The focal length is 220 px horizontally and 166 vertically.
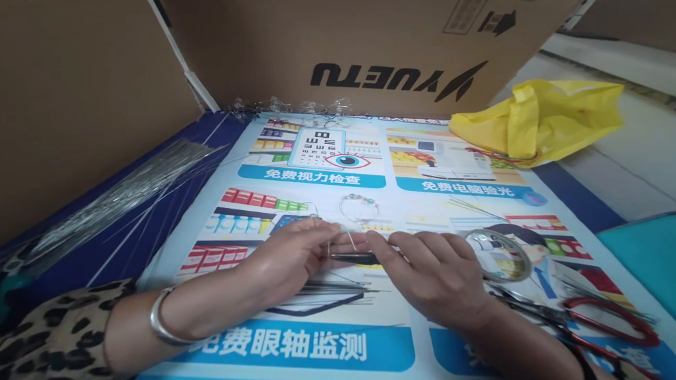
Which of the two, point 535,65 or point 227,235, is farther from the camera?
point 535,65

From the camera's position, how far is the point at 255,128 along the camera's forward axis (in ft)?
1.468

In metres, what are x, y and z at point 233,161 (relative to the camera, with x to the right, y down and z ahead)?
(-0.184, -0.067, 0.371)

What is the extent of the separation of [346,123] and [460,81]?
268 mm

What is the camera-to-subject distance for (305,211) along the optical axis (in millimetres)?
316

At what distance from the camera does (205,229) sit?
280mm

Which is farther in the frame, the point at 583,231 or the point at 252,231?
the point at 583,231

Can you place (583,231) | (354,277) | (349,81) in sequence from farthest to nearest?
(349,81) > (583,231) > (354,277)

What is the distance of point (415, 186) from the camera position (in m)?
0.375

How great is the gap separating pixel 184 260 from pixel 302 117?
40.5cm

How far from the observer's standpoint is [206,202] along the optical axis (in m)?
0.309

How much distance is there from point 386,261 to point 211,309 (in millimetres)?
146

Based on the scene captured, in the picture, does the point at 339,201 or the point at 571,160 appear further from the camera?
the point at 571,160

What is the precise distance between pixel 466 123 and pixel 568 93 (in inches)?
6.33

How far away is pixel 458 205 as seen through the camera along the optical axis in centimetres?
35.6

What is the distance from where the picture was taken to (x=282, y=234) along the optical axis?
0.207 meters

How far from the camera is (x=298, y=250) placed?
0.194 metres

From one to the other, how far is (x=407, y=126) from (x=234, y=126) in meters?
0.402

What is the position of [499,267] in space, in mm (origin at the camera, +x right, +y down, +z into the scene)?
(205, 130, 289)

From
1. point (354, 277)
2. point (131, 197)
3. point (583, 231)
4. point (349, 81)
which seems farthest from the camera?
point (349, 81)

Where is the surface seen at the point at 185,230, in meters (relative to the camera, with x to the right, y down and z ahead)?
(-0.196, 0.069, 0.276)

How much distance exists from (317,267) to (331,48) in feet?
1.637

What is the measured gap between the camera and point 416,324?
23.4cm
